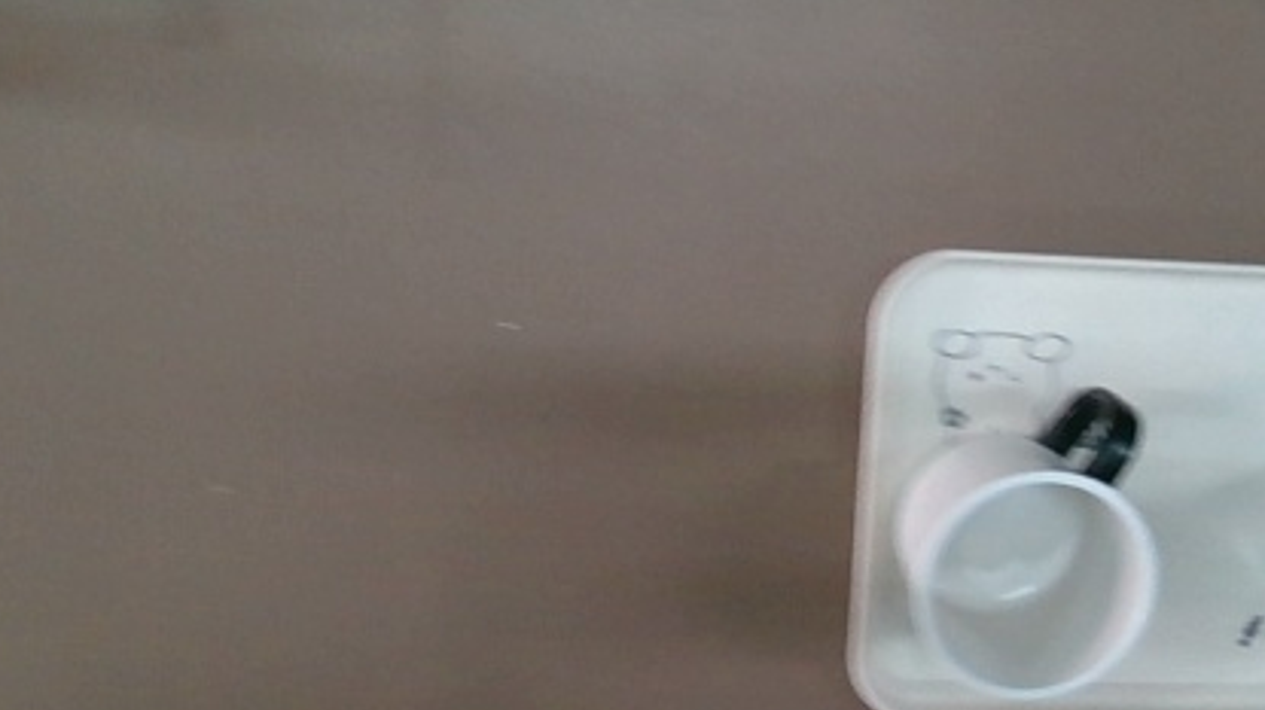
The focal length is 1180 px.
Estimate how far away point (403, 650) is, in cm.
54.0
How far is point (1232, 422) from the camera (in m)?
0.534
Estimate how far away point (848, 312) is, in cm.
51.2
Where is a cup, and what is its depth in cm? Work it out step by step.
Location: (1028, 556)
Edges: (1005, 438), (1065, 690)
Size in pixels = √((1065 − 1005)² + (690 − 438)²) = 259 px
Physical size ≈ 10.9 cm
Distance from the camera = focal length × physical size ÷ size in pixels = 1180 × 10.9 ÷ 259 = 49.7 cm
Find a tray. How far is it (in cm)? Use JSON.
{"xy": [1257, 373], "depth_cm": 52.8}
